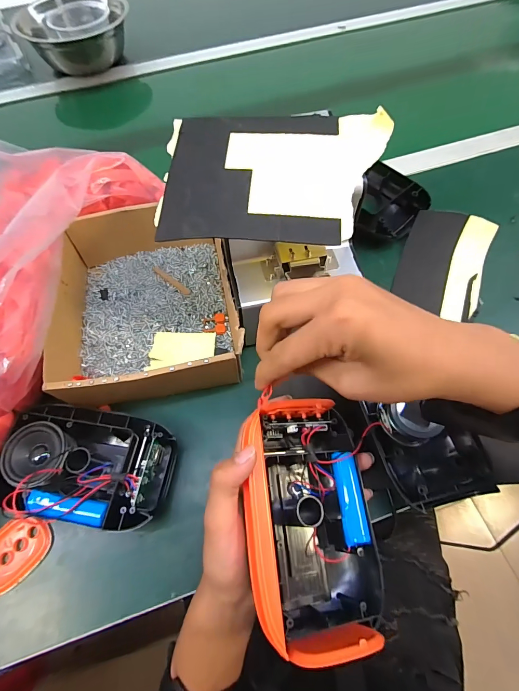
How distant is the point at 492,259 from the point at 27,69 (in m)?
0.916

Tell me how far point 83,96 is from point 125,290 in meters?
0.614

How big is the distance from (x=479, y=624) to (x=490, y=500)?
37.2 cm

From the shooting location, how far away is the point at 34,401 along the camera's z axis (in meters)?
0.331

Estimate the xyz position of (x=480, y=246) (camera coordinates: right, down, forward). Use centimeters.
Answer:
(27.9, -12.4, 43.1)

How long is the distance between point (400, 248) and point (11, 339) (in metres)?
0.445

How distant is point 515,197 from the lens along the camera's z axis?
0.499m

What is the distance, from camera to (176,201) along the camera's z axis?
282mm

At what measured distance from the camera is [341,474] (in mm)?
271

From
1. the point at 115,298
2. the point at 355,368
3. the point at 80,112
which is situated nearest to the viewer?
the point at 355,368

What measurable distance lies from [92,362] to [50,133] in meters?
0.920

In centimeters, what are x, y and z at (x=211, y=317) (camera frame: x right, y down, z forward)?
(-5.5, -3.2, 38.7)

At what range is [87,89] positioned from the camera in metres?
0.721

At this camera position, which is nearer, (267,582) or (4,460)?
(267,582)

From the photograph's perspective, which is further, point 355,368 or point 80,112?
point 80,112

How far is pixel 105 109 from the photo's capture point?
771 mm

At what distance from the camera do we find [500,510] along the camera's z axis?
3.078 feet

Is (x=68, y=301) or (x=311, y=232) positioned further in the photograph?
(x=68, y=301)

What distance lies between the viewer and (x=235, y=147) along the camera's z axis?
30.7 cm

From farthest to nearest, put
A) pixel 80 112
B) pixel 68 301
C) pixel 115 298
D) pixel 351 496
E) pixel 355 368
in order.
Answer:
pixel 80 112 → pixel 115 298 → pixel 68 301 → pixel 351 496 → pixel 355 368

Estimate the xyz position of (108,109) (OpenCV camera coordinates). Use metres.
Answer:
(-0.346, -0.540, 0.773)

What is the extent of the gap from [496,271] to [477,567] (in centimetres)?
100.3

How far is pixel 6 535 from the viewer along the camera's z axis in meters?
0.293
